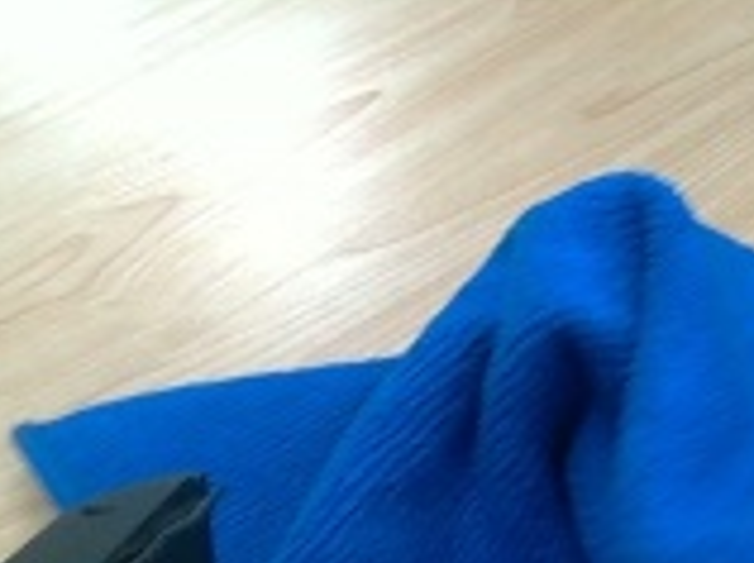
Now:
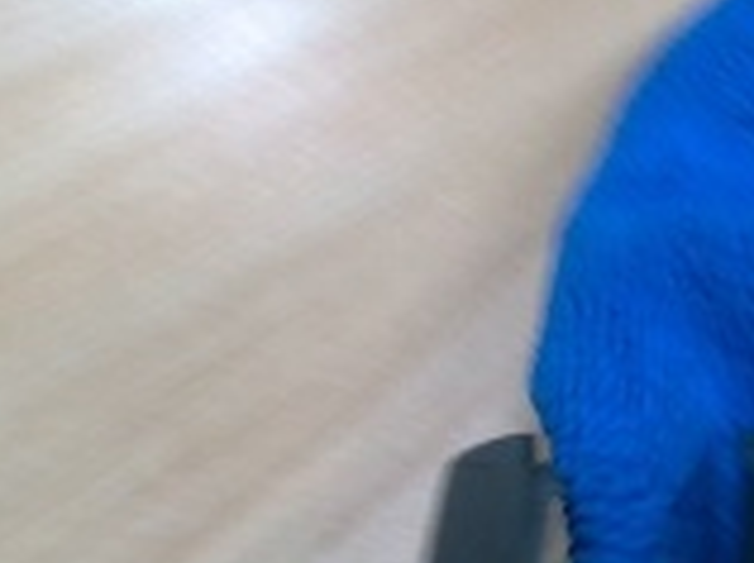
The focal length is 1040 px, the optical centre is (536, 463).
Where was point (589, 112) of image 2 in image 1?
hidden
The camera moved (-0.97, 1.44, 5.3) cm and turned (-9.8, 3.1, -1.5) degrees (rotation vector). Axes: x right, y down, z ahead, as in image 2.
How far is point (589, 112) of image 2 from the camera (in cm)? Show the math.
In image 1: hidden, so can't triangulate
Estimated depth: about 16.8 cm
